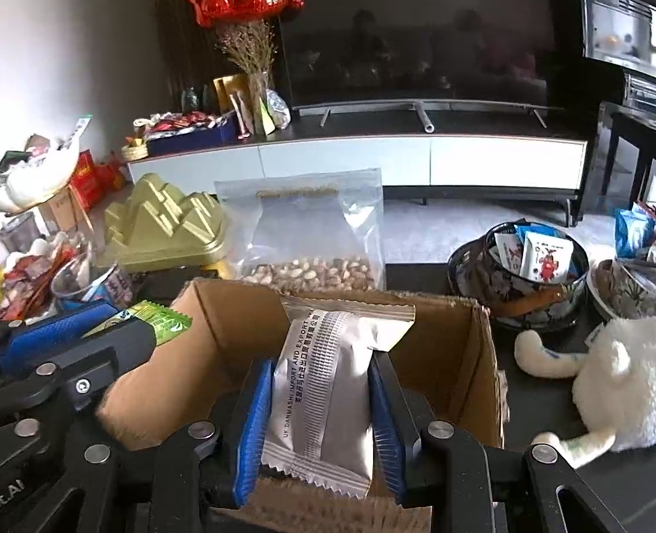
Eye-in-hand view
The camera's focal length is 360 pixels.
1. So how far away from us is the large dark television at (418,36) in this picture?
119.8 cm
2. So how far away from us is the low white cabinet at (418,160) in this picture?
123.6 cm
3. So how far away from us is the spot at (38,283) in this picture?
36.4 cm
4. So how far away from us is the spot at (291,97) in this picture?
140.8 cm
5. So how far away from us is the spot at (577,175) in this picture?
114.9 cm
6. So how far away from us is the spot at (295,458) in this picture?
10.5 cm
